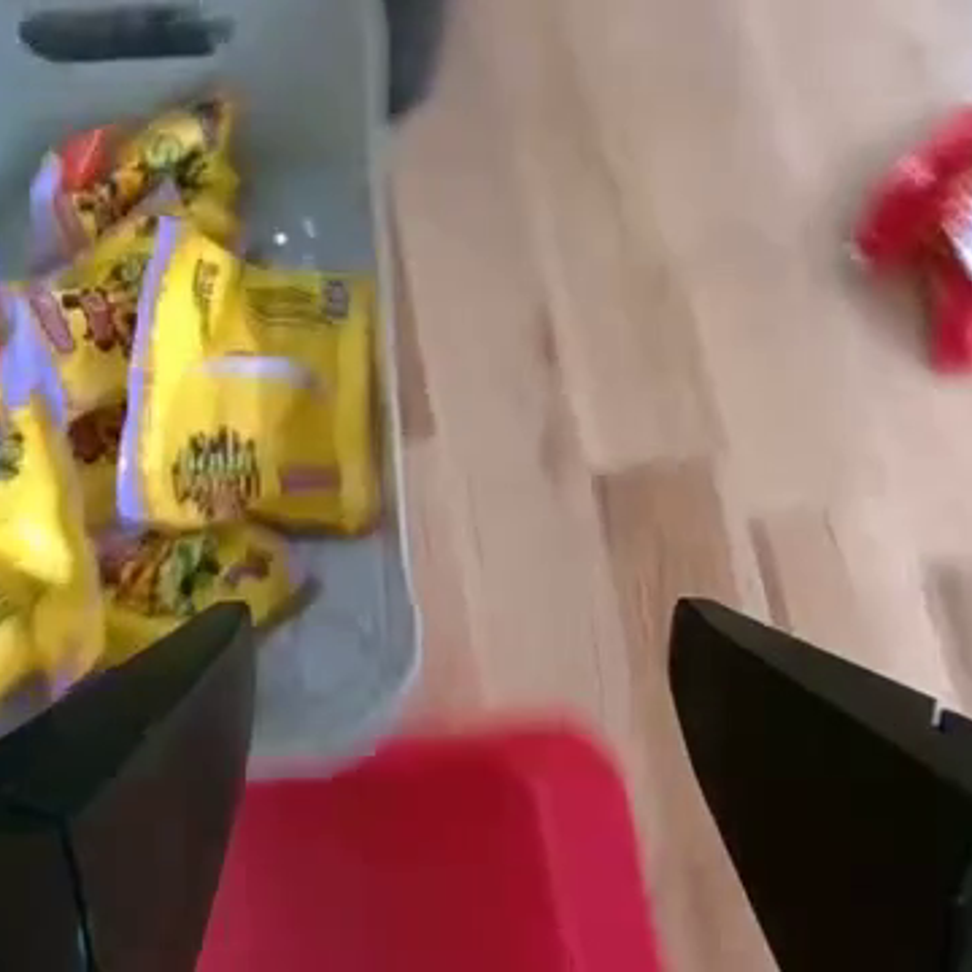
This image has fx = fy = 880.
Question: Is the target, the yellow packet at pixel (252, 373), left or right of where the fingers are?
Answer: left

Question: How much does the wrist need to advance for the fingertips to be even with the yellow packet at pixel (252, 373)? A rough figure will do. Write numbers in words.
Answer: one hundred forty-one millimetres

